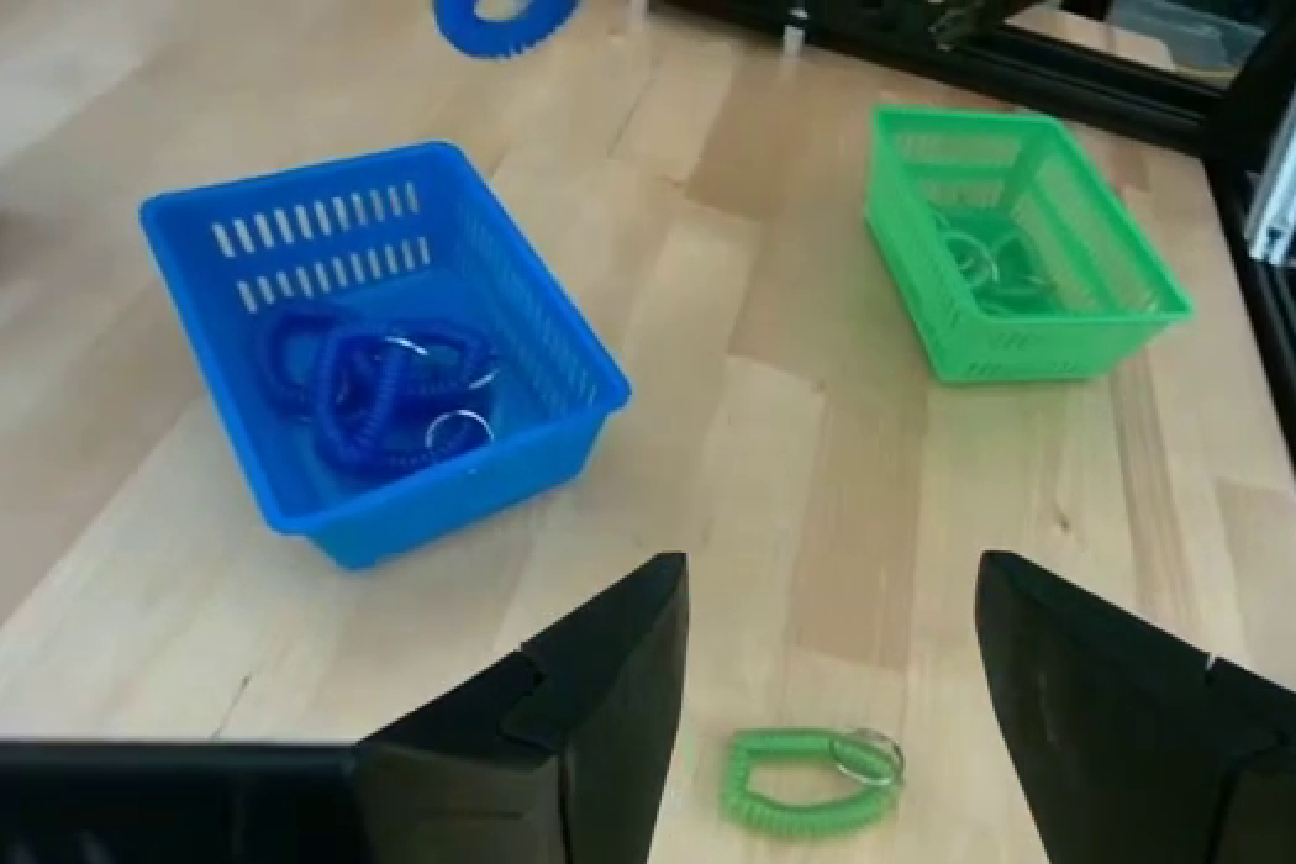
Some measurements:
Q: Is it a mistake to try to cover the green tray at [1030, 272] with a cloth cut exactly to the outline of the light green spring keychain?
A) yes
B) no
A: A
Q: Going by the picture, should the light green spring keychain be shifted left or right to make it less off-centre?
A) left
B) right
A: A
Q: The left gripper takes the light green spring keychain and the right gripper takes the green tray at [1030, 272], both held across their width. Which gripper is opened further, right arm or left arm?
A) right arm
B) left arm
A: A
